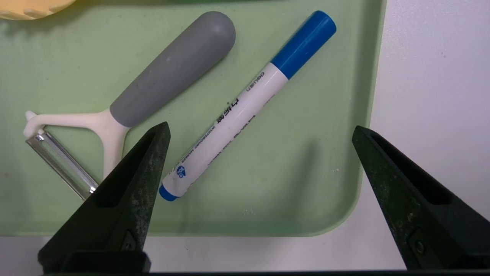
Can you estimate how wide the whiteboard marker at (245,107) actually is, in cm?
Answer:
1.5 cm
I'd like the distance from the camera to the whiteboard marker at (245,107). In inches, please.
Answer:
5.7 in
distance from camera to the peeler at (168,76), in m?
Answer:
0.138 m
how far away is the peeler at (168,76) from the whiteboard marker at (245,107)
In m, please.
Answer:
0.047 m
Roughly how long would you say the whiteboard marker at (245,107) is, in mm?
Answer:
146 mm
